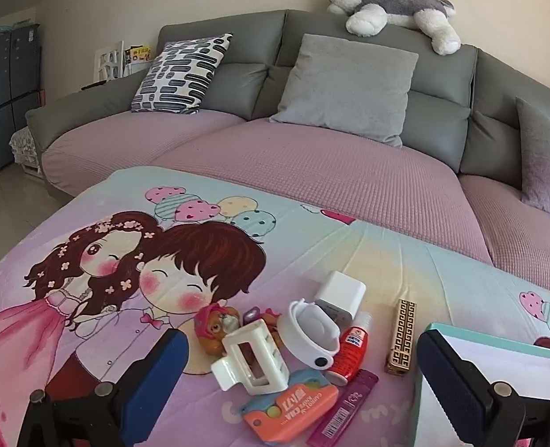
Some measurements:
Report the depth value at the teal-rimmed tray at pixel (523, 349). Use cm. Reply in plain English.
The depth is 17.0 cm.
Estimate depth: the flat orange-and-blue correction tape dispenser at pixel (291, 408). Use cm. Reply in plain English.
It's about 15.8 cm away.
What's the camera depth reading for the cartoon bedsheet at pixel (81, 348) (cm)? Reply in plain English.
The depth is 19.1 cm.
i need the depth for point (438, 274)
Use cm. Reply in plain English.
That's 29.6 cm.
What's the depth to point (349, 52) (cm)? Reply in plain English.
I'd estimate 75.1 cm.
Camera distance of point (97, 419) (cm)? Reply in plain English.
Estimated at 4.8 cm.
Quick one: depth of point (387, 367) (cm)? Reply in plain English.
I'd estimate 19.6 cm.
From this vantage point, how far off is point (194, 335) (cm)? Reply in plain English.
I'd say 22.5 cm.
